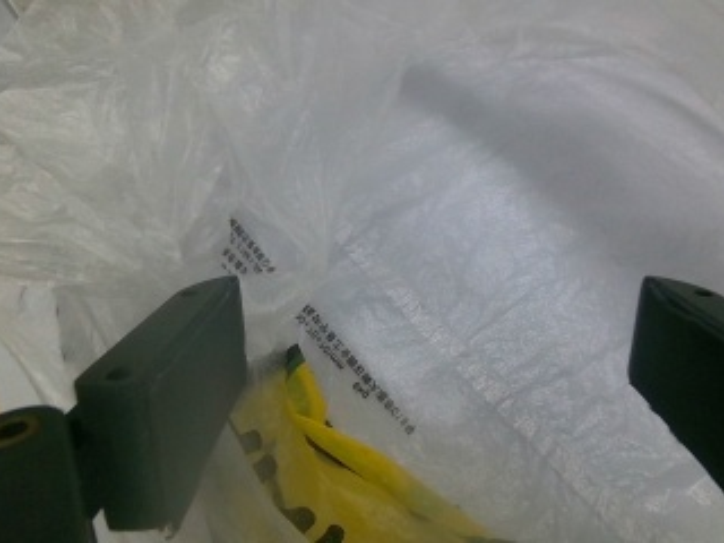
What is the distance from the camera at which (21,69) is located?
145 mm

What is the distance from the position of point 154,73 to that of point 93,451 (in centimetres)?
14.4

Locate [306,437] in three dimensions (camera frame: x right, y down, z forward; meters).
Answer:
(-0.015, 0.045, 0.133)

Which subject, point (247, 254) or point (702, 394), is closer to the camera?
point (702, 394)

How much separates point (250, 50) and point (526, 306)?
138mm

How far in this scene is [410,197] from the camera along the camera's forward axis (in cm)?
19.1

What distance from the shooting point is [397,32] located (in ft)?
0.713

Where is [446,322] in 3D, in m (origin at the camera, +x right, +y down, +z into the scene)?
(0.030, 0.018, 0.171)

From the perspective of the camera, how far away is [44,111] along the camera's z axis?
5.39 inches

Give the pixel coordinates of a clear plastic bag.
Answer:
(550, 193)

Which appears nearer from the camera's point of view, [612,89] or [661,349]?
[661,349]

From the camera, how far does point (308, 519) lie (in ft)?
0.385

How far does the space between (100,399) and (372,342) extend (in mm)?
115

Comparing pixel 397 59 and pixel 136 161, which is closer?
pixel 136 161

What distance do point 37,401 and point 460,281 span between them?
15.8 cm

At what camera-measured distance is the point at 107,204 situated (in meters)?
0.115

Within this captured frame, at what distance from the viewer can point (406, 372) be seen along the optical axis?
16.7 centimetres

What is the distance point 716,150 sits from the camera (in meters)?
0.179
